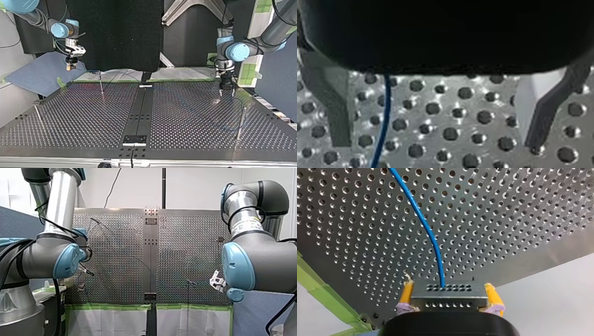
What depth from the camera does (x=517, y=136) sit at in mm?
246

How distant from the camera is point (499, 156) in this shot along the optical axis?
24.0 centimetres

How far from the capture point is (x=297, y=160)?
0.25 metres

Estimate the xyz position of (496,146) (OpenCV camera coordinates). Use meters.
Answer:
(0.025, 0.031, 0.243)

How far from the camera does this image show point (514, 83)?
270 millimetres

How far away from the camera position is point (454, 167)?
23.8cm

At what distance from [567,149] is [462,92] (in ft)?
0.21

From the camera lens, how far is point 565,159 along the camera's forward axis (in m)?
0.24

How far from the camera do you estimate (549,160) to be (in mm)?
236

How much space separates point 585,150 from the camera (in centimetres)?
23.7

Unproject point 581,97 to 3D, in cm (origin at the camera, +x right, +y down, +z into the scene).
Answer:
(6.9, 0.7, 25.9)

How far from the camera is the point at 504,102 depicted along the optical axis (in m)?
0.26

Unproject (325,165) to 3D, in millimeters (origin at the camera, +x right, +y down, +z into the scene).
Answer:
(-62, 42, 245)
